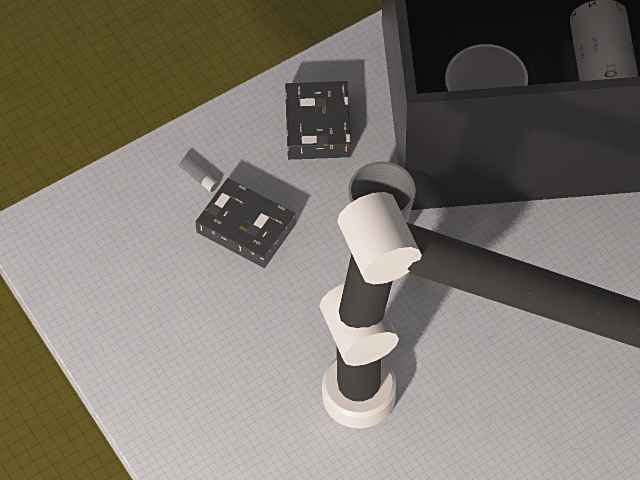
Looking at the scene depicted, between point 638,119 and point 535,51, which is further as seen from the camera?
point 535,51

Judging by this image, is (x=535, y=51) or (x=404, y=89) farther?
(x=535, y=51)

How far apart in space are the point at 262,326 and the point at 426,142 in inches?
10.70

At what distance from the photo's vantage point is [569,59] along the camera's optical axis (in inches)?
106.48

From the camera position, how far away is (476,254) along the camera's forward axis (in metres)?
2.237

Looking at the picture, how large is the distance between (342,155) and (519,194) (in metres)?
0.207

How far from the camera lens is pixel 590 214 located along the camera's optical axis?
260.4cm

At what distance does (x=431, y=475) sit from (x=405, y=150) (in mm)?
350

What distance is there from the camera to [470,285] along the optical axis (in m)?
2.240

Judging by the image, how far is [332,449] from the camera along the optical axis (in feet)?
8.088

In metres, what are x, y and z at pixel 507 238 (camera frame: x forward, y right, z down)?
(2.590, 0.209, -0.002)

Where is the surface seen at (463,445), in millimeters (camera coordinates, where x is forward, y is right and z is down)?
(2465, 153, 218)

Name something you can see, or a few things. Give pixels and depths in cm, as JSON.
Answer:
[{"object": "can", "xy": [602, 41], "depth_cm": 263.7}, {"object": "box", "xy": [317, 120], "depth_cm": 263.7}]

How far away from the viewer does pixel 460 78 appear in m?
2.639

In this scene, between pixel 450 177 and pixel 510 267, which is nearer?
pixel 510 267

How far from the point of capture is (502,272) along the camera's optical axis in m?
2.246

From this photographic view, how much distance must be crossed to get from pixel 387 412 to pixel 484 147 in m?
0.305

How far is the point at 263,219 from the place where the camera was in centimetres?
257.7
